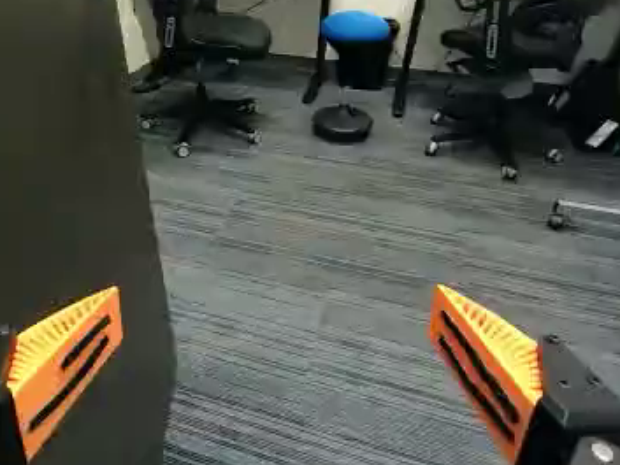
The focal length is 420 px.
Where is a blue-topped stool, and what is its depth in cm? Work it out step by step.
Pixel: (362, 35)
Edges: (349, 143), (361, 11)
Span in the image = sqrt((361 - 349)**2 + (143 - 11)**2) = 133 px
Actual span ~ 62.5 cm
Depth = focal length * actual span / span in the image = 420 * 62.5 / 133 = 197.4 cm
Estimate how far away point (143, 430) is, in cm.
83.1
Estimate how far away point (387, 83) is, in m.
2.85
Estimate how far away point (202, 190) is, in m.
1.82
